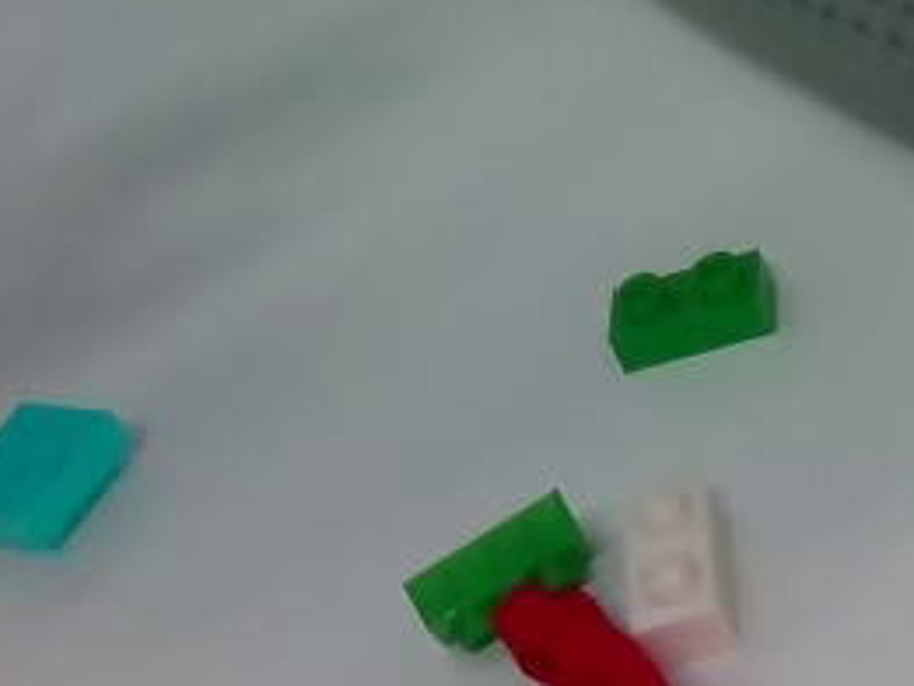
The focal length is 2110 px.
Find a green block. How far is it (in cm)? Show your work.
Pixel: (537, 544)
Edges: (429, 624), (580, 529)
Size in pixels = sqrt((580 - 429)^2 + (624 - 529)^2) = 178 px
True size ≈ 3.0 cm
Depth = focal length * true size / size in pixels = 2110 * 3.0 / 178 = 35.6 cm
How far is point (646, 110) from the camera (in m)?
0.494
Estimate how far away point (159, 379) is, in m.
0.492
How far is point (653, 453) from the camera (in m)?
0.396
